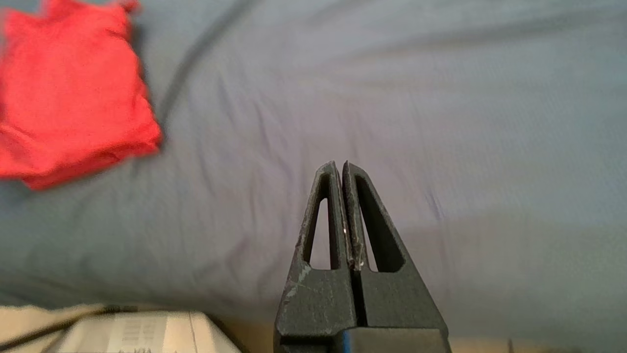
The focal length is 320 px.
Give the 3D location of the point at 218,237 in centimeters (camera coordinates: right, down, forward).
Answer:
(-10.2, 6.4, 33.3)

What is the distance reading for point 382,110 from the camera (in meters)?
0.383

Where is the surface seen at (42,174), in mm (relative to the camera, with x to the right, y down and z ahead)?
(-297, -3, 339)

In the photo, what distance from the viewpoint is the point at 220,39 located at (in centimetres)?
46.3

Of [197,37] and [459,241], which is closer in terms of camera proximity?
[459,241]

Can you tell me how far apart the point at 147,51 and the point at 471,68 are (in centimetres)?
45.8

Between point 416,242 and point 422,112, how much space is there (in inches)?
6.45

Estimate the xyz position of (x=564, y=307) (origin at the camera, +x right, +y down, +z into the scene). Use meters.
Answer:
(0.233, 0.121, 0.289)

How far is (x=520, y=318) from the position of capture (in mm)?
296

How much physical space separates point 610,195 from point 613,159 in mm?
46

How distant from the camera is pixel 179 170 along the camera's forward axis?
0.361 m

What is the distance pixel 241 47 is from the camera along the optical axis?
1.483 feet

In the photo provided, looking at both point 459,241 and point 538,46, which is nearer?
point 459,241

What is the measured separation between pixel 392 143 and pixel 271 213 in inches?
6.15

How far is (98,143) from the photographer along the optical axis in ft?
1.144

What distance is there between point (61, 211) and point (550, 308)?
513 millimetres

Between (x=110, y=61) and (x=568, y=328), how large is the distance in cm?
58.6

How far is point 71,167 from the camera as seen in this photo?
35.2cm

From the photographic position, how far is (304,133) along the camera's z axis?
37.3cm

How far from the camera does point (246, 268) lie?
333 mm
